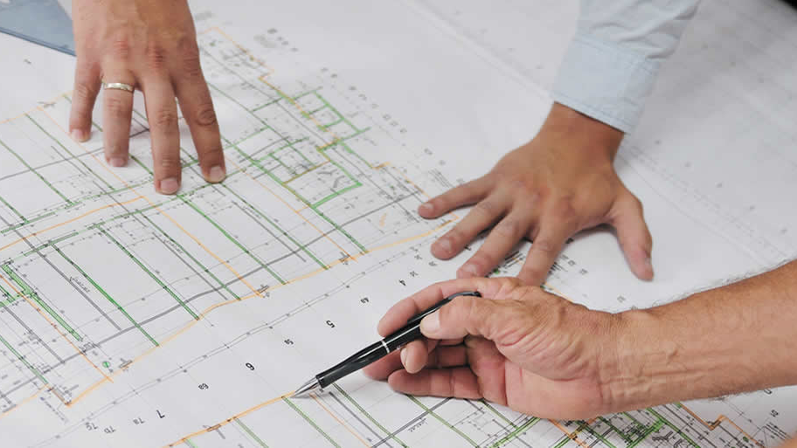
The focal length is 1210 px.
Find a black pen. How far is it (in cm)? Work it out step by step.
Location: (377, 348)
Endpoints: (294, 395), (480, 293)
Span in pixels = √((480 − 294)² + (395 − 293)²) = 212 px
Real span ≈ 13.0 cm
Distance from the camera = focal length × real span ÷ span in pixels = 1210 × 13.0 ÷ 212 = 74.2 cm
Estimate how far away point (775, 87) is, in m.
1.074
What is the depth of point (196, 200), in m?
0.865
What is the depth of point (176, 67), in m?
0.904
